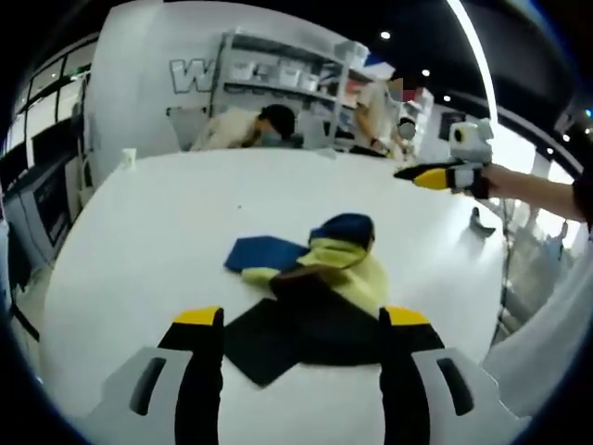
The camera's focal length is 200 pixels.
### Along the viewing direction, how far away is the surface at column 151, row 108?
4.8 feet.

### What's the distance to the surface at column 227, row 381 from the camera position?
0.5 feet.

### How far is the surface at column 155, row 97 from where the picture was taken?
4.7 feet.

### Find the depth of the surface at column 147, row 130.
5.1 feet.

